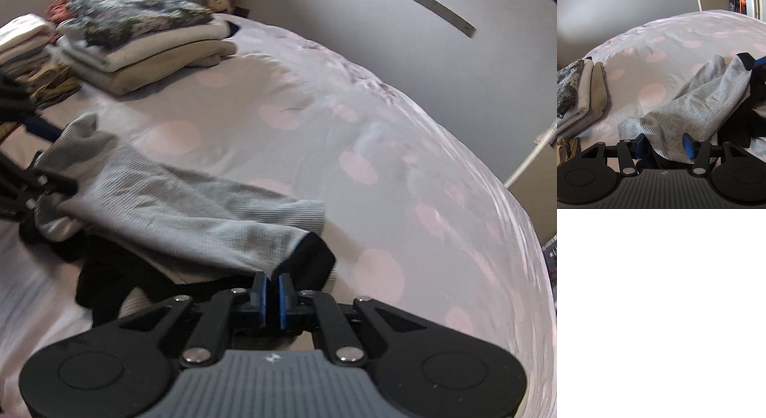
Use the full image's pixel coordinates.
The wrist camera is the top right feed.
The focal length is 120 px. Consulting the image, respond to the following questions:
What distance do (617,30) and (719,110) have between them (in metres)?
1.81

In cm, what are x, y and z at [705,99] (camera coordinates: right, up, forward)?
(6.9, 0.8, 18.2)

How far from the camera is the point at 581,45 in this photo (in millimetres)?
1346

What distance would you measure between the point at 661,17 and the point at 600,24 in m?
0.90

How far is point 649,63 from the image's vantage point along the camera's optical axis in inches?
15.10

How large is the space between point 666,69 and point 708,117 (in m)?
0.22

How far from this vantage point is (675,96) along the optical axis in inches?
10.22

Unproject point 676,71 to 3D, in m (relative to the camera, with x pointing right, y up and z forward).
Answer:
(0.040, 0.091, 0.319)

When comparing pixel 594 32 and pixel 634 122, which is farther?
pixel 594 32

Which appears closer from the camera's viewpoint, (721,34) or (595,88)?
(595,88)

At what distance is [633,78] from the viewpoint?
34.9cm

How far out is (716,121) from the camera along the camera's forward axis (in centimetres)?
14.7

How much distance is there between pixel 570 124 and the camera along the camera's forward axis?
0.777 ft

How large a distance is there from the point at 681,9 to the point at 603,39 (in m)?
1.26

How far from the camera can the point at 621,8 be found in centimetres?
120.8

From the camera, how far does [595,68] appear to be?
1.247ft
